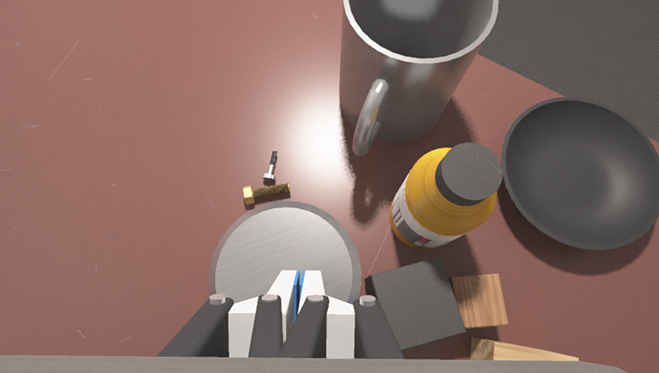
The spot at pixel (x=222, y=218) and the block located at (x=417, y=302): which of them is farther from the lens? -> The spot at pixel (x=222, y=218).
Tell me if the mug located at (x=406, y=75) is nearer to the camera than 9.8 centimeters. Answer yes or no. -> No
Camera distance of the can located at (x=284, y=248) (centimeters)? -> 16.9 centimeters from the camera.
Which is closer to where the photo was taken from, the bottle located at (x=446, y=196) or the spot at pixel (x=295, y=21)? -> Closer: the bottle located at (x=446, y=196)
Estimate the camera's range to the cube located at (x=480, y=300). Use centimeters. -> It's roughly 24.9 centimeters from the lens.
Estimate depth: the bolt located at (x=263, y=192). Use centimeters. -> Its depth is about 29.3 centimeters.
